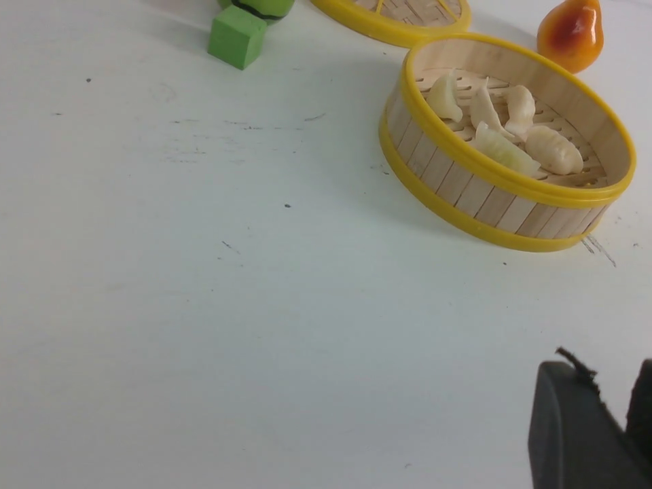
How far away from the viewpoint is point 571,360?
425 mm

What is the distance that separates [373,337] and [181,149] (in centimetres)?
19.7

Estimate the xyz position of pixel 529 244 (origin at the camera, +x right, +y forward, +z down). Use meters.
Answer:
(0.165, 0.490, 0.000)

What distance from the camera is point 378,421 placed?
34.9cm

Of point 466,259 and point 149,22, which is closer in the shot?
point 466,259

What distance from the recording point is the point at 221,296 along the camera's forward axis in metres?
0.38

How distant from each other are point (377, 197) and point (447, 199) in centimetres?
5.5

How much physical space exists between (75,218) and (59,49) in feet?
0.58

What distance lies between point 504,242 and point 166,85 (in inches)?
11.67

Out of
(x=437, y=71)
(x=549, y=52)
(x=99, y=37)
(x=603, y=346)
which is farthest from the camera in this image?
(x=549, y=52)

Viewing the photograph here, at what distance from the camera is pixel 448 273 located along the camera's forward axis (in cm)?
44.8

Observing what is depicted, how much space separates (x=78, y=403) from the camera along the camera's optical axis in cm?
31.0

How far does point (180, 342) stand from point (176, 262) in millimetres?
58

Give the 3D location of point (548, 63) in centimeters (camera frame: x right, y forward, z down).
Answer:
(22.0, 59.7, -17.9)

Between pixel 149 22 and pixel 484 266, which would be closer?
pixel 484 266

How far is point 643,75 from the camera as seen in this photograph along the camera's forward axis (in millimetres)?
831

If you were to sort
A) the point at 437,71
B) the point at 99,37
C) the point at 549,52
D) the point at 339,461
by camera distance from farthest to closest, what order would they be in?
the point at 549,52 → the point at 437,71 → the point at 99,37 → the point at 339,461

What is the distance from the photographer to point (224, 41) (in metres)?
0.53

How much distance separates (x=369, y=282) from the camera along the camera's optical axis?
41.9 cm

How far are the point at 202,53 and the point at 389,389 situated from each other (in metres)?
0.34

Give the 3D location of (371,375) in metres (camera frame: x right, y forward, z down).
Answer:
(0.028, 0.368, 0.079)

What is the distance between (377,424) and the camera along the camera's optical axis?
1.140 ft

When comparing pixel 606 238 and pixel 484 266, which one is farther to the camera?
pixel 606 238
